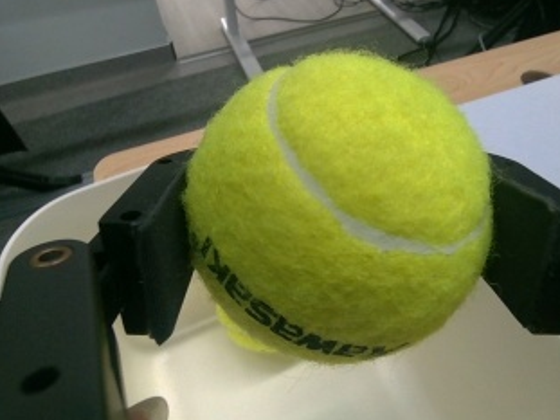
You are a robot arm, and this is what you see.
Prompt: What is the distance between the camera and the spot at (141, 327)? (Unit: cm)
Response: 9 centimeters

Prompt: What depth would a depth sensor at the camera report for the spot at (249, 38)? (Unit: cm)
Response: 181 centimeters

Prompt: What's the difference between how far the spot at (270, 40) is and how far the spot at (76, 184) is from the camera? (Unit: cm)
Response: 48 centimeters

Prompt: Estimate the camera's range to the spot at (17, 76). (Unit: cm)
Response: 156 centimeters

